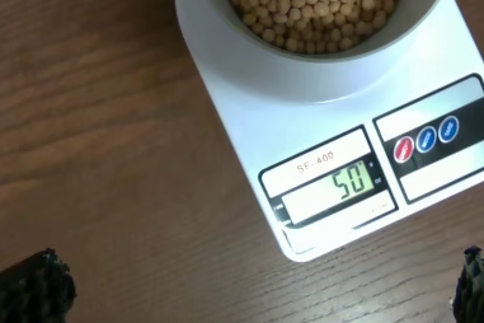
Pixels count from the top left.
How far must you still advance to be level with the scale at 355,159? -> Roughly 14.0 centimetres ahead of the tips.
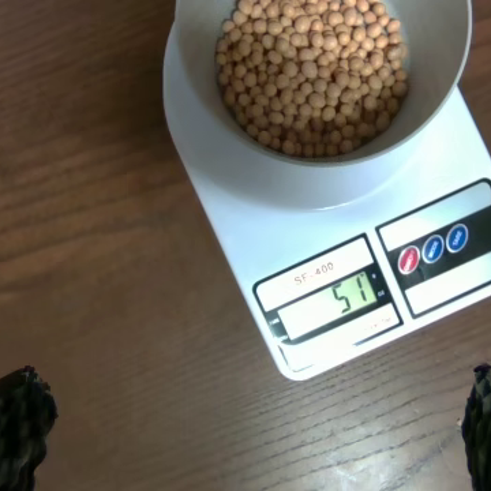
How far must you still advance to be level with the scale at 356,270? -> Roughly 14.0 centimetres ahead of the tips.
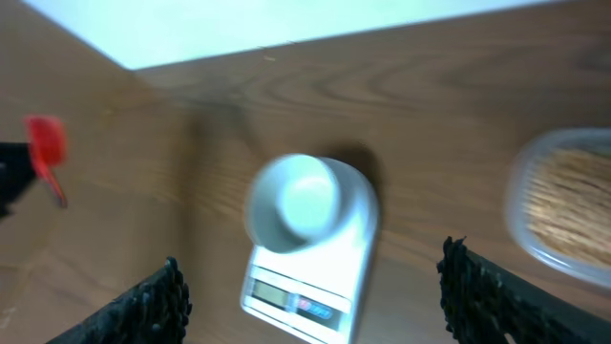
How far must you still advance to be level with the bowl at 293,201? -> Roughly 28.4 centimetres ahead of the tips.
